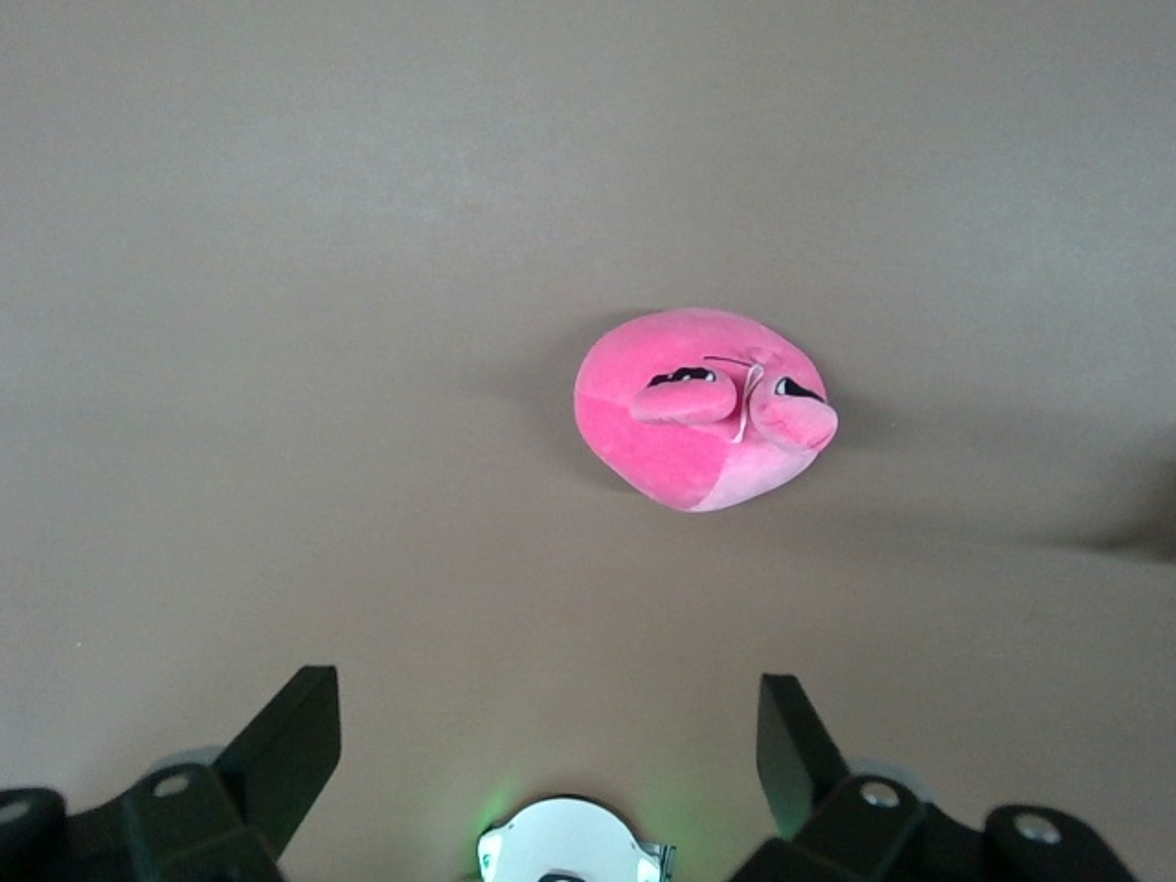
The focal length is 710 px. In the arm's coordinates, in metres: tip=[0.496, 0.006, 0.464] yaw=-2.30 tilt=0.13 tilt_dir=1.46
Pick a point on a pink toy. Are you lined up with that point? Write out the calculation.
Pink toy: pixel (701, 405)
Spot straight below the gripper: (631, 460)
Error right in the picture ≈ 0.044 m
Error up in the picture ≈ 0.046 m
Picture right, in the arm's axes = (cos(yaw), sin(yaw)) = (cos(-2.30), sin(-2.30)) = (-0.666, -0.746)
Picture up, in the arm's axes = (-sin(yaw), cos(yaw)) = (0.746, -0.666)
Move = error right · picture right + error up · picture up = 0.044 · (-0.666, -0.746) + 0.046 · (0.746, -0.666) = (0.005, -0.063) m
Target = tip + move = (0.496, 0.006) + (0.005, -0.063) = (0.501, -0.057) m
Length of the move = √(0.005² + (-0.063)²) = 0.063 m
Lined up (within 0.02 m)? 0.063 ≥ 0.02, so no
